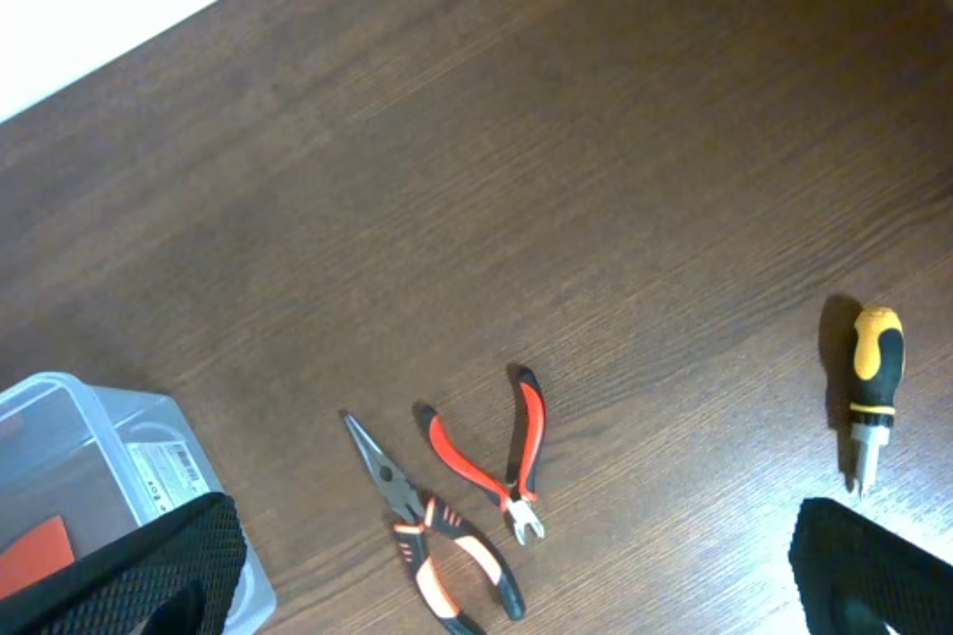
From the wrist camera, does the container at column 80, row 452 show up left or right of the gripper?
A: right B: left
B: left

What is the forward (approach-axis) distance from the jaw tips to the sticker?
A: 372 millimeters B: 183 millimeters C: 757 millimeters
B: 183 millimeters

How far ahead, along the approach direction, is the container from the gripper fingers?
A: 236 millimeters B: 109 millimeters
A: 236 millimeters

Could you work out how far sideways the hand needs to shift to line up with the sticker?
A: right 197 millimeters B: left 197 millimeters
B: left 197 millimeters

